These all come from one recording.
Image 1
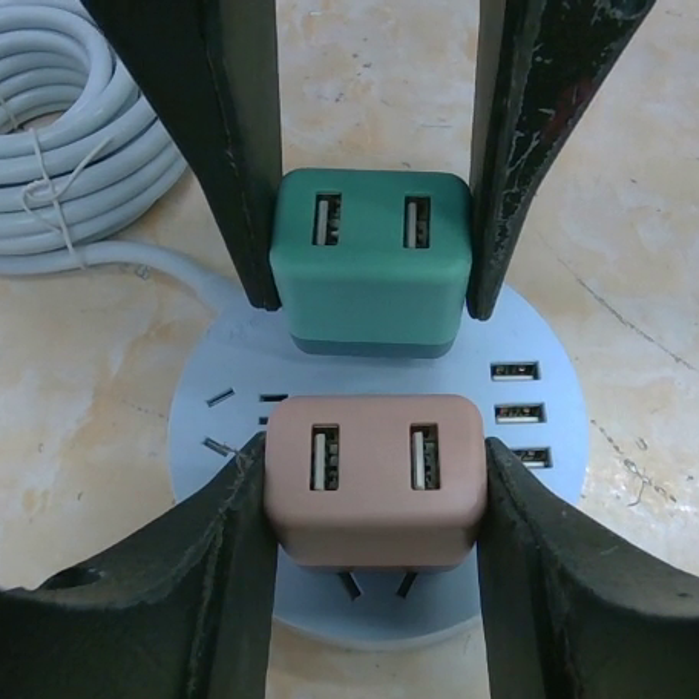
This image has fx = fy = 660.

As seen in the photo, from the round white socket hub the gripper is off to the left.
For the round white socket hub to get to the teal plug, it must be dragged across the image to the left.
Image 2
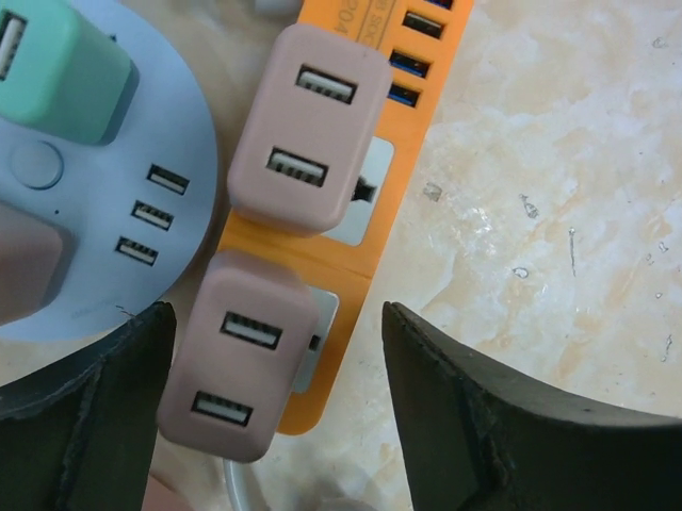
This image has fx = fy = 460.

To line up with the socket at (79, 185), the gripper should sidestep left.
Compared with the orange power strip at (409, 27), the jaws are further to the left in the image.
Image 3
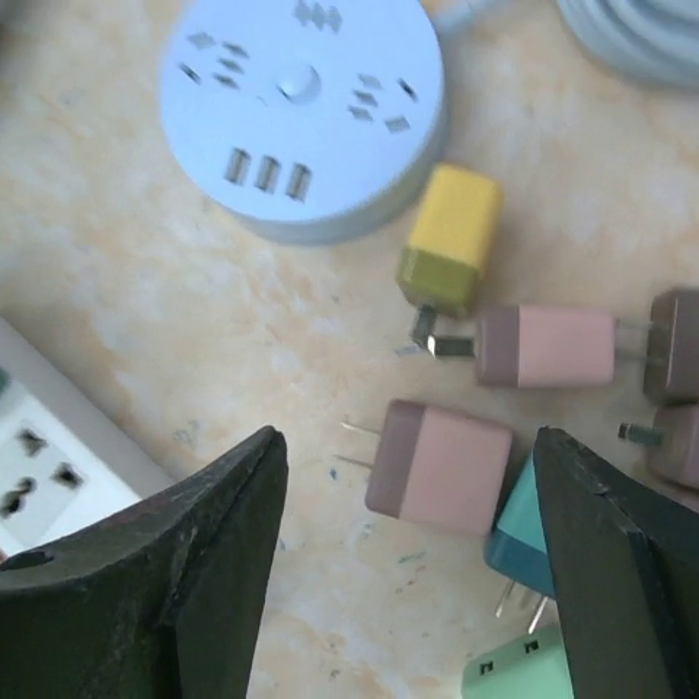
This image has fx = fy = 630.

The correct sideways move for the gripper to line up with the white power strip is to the left.
